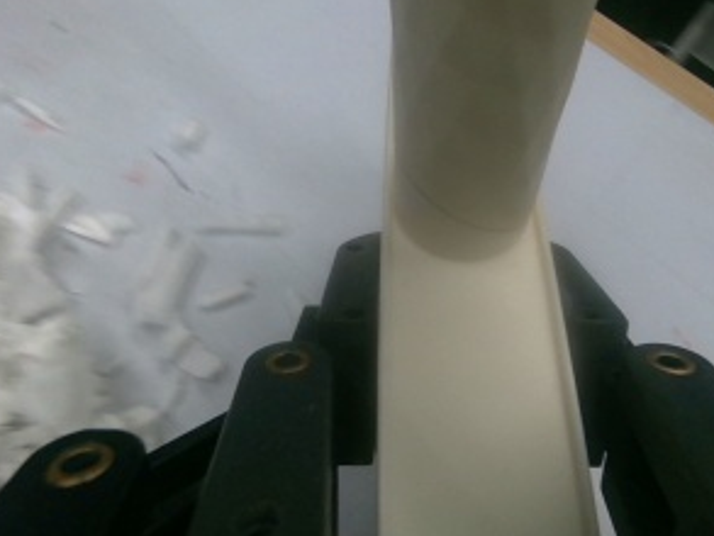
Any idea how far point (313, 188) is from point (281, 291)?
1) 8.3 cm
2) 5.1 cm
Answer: 2
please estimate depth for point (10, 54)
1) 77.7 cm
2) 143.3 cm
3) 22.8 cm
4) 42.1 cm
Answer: 3
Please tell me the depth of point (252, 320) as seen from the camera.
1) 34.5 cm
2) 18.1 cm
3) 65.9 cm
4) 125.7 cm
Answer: 2
